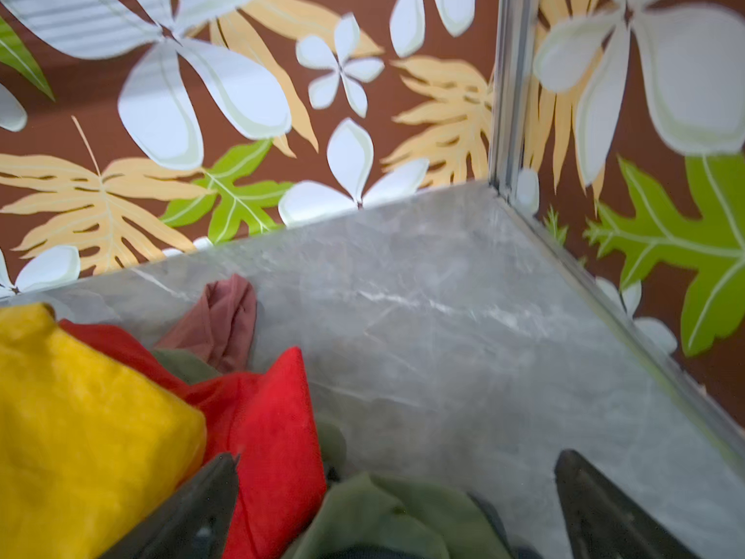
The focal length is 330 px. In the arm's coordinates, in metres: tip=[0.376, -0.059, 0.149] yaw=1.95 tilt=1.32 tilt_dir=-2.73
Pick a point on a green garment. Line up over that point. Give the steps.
Green garment: at (418, 518)
Where the gripper would land: (418, 551)
Gap right in the picture ≈ 0.000 m
Gap up in the picture ≈ 0.014 m
Picture right, in the arm's axes = (cos(yaw), sin(yaw)) = (cos(1.95), sin(1.95)) = (-0.370, 0.929)
Picture up, in the arm's axes = (-sin(yaw), cos(yaw)) = (-0.929, -0.370)
Move = gap right × picture right + gap up × picture up = 0.000 × (-0.370, 0.929) + 0.014 × (-0.929, -0.370) = (-0.013, -0.005) m
Goal = tip + move = (0.376, -0.059) + (-0.013, -0.005) = (0.363, -0.064) m
Length of the move = √((-0.013)² + (-0.005)²) = 0.014 m
Lined up already (within 0.02 m)? 0.014 < 0.02, so yes
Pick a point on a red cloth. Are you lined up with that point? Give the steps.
Red cloth: at (256, 409)
Where the gripper would land: (418, 551)
Gap right in the picture ≈ -0.079 m
Gap up in the picture ≈ 0.053 m
Picture right, in the arm's axes = (cos(yaw), sin(yaw)) = (cos(1.95), sin(1.95)) = (-0.370, 0.929)
Picture up, in the arm's axes = (-sin(yaw), cos(yaw)) = (-0.929, -0.370)
Move = gap right × picture right + gap up × picture up = -0.079 × (-0.370, 0.929) + 0.053 × (-0.929, -0.370) = (-0.020, -0.093) m
Goal = tip + move = (0.376, -0.059) + (-0.020, -0.093) = (0.356, -0.152) m
Length of the move = √((-0.020)² + (-0.093)²) = 0.095 m
Lined up (within 0.02 m)? 0.095 ≥ 0.02, so no
